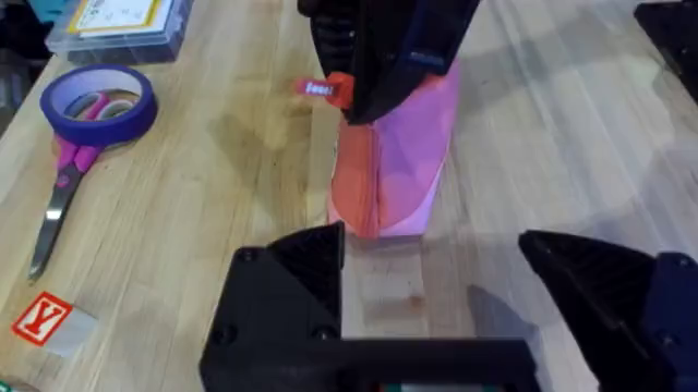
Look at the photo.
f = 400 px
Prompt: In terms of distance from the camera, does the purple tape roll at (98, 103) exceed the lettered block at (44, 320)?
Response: yep

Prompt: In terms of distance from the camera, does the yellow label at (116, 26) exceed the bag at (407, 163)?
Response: yep

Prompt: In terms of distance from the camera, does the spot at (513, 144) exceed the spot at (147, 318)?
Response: yep

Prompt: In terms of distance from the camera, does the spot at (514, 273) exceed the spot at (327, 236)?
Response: yep

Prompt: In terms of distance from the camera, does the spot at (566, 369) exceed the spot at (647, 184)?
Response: nope

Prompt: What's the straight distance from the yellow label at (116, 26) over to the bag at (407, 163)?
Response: approx. 0.378 metres

